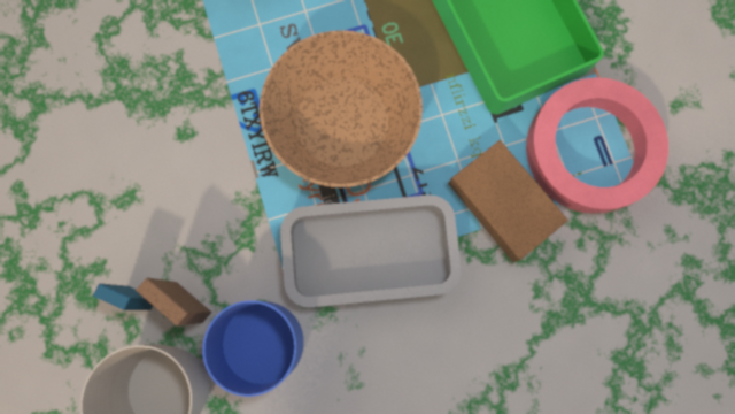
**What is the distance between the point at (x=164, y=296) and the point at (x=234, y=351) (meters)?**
roughly 0.091 m

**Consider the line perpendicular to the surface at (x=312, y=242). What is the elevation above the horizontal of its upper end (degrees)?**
roughly 90 degrees

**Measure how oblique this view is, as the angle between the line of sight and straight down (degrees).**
roughly 9 degrees

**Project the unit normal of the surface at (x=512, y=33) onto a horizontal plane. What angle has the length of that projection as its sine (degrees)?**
roughly 0 degrees

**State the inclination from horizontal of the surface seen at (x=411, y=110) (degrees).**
roughly 62 degrees

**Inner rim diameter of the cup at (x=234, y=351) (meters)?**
roughly 0.064 m

